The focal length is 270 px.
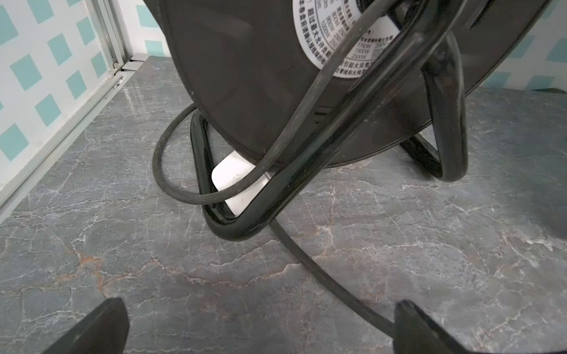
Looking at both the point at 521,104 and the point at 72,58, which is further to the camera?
the point at 521,104

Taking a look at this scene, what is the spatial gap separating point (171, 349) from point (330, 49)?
0.628 ft

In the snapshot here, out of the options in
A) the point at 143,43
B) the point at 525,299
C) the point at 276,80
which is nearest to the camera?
the point at 276,80

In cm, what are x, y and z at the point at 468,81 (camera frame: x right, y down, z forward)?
(13.0, -6.5, 20.6)

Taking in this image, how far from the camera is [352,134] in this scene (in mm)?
145

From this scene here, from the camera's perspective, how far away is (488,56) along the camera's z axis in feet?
0.650

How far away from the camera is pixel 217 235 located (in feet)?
0.635

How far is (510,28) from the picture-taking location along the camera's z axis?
0.620 ft

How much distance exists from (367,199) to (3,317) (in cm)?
27.5

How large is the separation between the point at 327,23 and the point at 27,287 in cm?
24.9

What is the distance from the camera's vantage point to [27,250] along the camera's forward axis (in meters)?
0.188

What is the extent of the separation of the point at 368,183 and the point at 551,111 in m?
0.290

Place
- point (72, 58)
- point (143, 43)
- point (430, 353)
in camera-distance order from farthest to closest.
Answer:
point (143, 43) → point (72, 58) → point (430, 353)

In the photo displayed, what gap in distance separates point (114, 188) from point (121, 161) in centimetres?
3.2

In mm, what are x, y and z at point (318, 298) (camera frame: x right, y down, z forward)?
(22, 76, 193)

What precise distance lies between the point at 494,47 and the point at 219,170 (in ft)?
0.679

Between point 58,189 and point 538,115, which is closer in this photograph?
point 58,189

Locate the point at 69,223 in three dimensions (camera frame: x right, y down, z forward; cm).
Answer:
(-17.2, 3.5, 20.5)

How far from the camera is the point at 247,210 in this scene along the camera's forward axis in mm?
173

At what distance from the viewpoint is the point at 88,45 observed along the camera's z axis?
0.373m

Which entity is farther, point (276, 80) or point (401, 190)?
point (401, 190)

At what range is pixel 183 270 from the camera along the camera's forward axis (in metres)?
0.193

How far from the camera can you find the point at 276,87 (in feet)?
0.519
